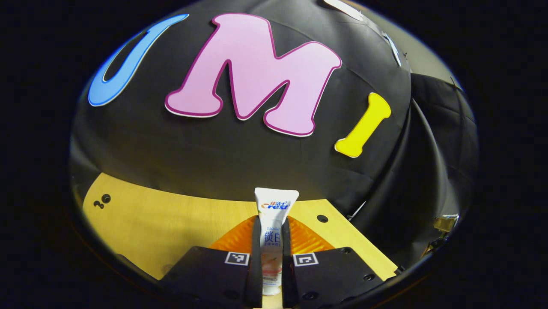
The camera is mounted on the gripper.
What's the z-distance of the white toothpaste tube at (274,214) from the camera? 0.112 metres
Of the spot at (204,205) and the spot at (257,75), which sits deeper in the scene? The spot at (204,205)
Which is the closer of the two, the spot at (340,223) or the spot at (281,127)? The spot at (281,127)
Kindly provide the distance between the white toothpaste tube at (274,214) and the spot at (204,205). 0.382 metres
Say the depth of the spot at (181,87). 0.186 metres
Does the gap between the lens and the spot at (331,192) exceed 0.3 metres? Yes or no? Yes
Work out how far the spot at (181,87) is from the spot at (292,223). 0.300 metres
What's the camera's distance to the spot at (292,223)? 0.111 metres
